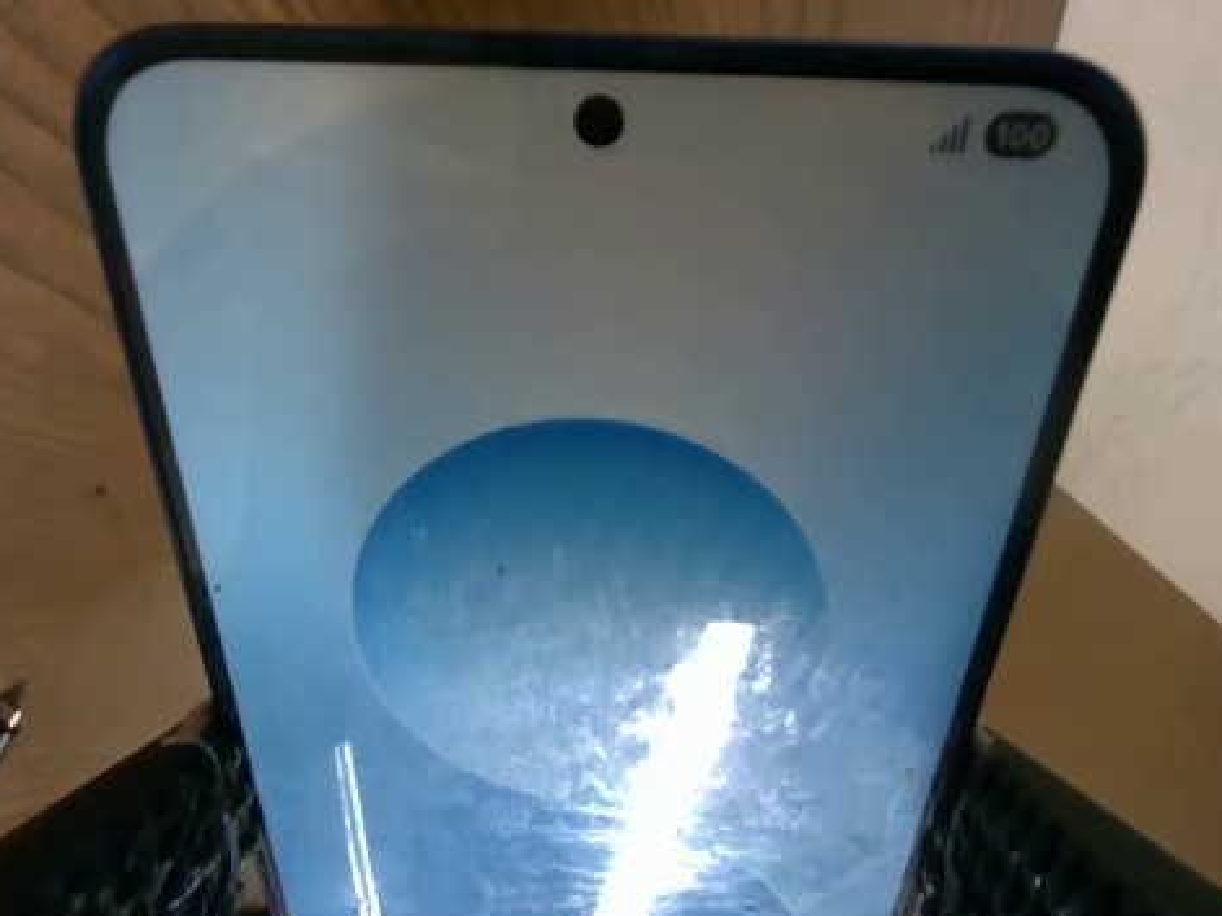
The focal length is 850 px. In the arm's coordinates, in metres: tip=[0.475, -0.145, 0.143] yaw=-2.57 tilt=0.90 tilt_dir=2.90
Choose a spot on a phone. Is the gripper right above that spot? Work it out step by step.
Phone: at (608, 315)
Going straight down, the gripper lands at: (592, 766)
Offset right in the image ≈ 0.016 m
Offset up in the image ≈ 0.048 m
Image right, in the arm's axes = (cos(yaw), sin(yaw)) = (cos(-2.57), sin(-2.57)) = (-0.841, -0.541)
Image up, in the arm's axes = (-sin(yaw), cos(yaw)) = (0.541, -0.841)
Move = offset right × image right + offset up × image up = 0.016 × (-0.841, -0.541) + 0.048 × (0.541, -0.841) = (0.013, -0.049) m
Goal = tip + move = (0.475, -0.145) + (0.013, -0.049) = (0.488, -0.194) m
Length of the move = √(0.013² + (-0.049)²) = 0.051 m
Lined up (within 0.02 m)? 0.051 ≥ 0.02, so no
